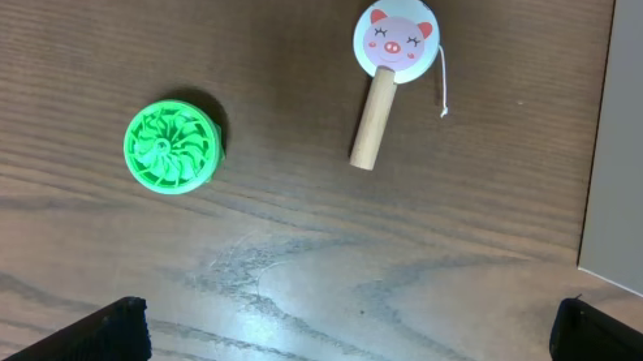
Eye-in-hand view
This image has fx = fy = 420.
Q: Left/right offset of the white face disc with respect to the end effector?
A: 31 millimetres right
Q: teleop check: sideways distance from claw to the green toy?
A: 92 millimetres left
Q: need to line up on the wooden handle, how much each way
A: 23 millimetres right, then 9 millimetres up
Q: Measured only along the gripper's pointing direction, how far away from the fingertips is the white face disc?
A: 182 millimetres
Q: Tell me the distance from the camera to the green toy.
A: 230 millimetres
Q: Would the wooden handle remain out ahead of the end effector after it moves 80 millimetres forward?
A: yes
